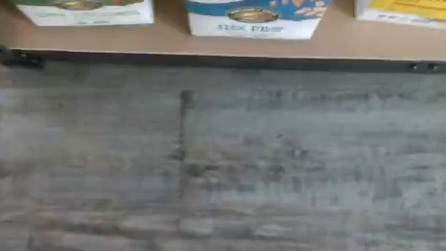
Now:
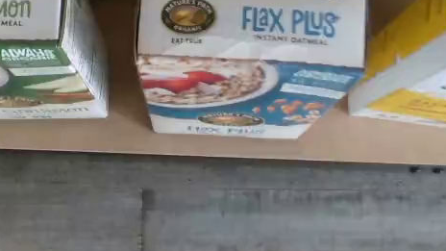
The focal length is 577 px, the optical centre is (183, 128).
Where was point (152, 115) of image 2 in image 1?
[190, 14]
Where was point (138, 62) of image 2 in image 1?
out of view
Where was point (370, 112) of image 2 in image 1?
[372, 13]
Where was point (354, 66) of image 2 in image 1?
out of view
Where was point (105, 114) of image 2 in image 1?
[151, 21]
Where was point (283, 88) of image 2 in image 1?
out of view
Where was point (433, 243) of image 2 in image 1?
[429, 134]
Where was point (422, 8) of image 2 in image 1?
out of view
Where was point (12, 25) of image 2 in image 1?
out of view
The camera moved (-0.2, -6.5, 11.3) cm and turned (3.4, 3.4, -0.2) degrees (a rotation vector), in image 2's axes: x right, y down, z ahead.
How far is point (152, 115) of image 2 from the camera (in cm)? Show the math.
Match in image 1: (190, 14)
Lens distortion: small
Without the rotation = (190, 14) rotated by (-3.4, -3.4, 0.2) degrees = (156, 49)
Disparity in y = 49 − 115 = -66 px
Pixels from centre = 49 − 128 = -79 px
Depth = (focal length × move down − pixels from centre × move ahead) / disparity = (577 × (-6.5) − (-79) × 11.3) / (-66) = (-3750.5 − (-892.7)) / (-66) = -2857.8 / (-66) = 43.3 cm
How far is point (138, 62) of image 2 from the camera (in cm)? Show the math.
Match in image 1: out of view, so can't triangulate
Depth by eye ≈ 31.1 cm
